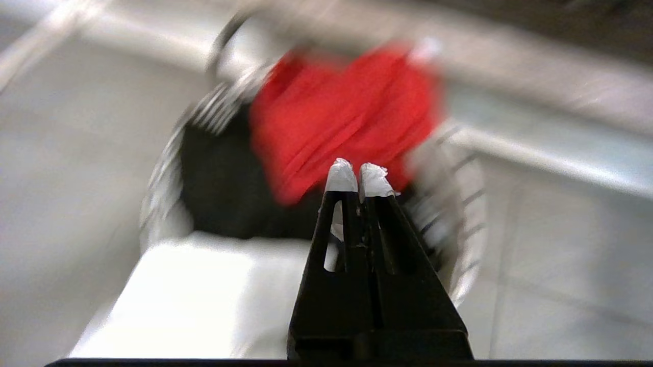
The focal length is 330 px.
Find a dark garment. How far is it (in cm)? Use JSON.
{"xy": [234, 209], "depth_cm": 37.2}
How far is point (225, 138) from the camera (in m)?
0.402
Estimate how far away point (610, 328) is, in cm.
65.4
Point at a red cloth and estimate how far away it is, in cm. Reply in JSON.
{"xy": [352, 113], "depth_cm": 35.7}
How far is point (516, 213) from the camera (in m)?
0.728
